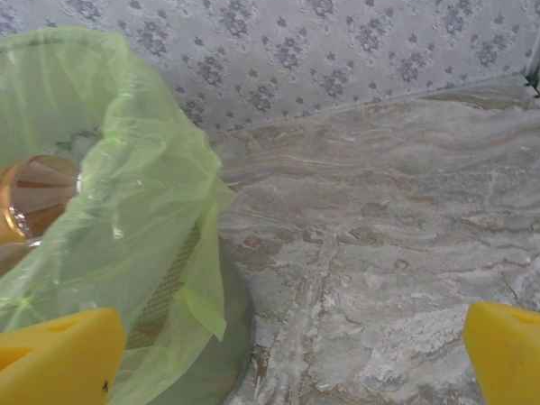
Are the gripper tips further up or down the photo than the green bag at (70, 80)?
Down
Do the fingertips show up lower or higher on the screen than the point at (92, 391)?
Higher
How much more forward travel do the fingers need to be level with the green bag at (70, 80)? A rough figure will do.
0.17m
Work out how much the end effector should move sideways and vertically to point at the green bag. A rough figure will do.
Left 0.14m, up 0.04m
